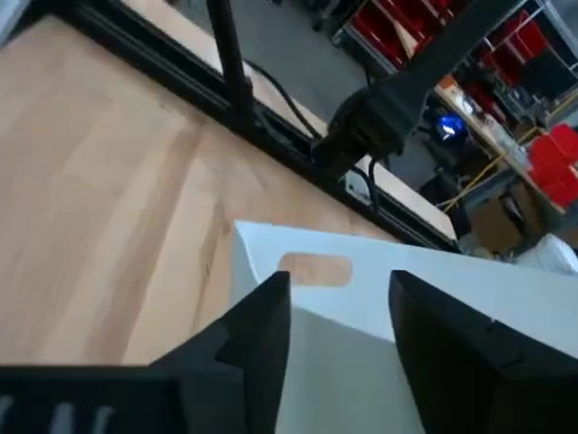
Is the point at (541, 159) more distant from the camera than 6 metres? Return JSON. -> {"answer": false}
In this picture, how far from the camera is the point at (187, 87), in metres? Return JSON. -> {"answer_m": 0.42}
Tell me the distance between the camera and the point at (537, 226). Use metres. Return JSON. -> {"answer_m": 2.71}
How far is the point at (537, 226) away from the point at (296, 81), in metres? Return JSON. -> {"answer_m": 1.97}
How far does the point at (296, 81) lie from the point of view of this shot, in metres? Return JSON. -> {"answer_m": 2.44}
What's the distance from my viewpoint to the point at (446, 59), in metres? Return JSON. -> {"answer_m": 0.44}
